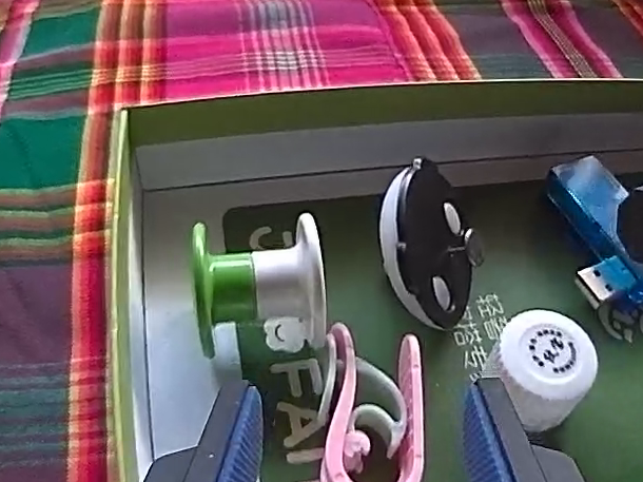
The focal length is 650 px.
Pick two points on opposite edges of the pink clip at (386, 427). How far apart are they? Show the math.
True size ~ 2.2 cm
Opposite edges: (326, 426), (422, 428)
Size in pixels = sqrt((422 - 326)**2 + (428 - 426)**2) = 96 px
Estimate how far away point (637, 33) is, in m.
0.32
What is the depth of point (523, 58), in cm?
28.2
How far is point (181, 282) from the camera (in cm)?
18.1
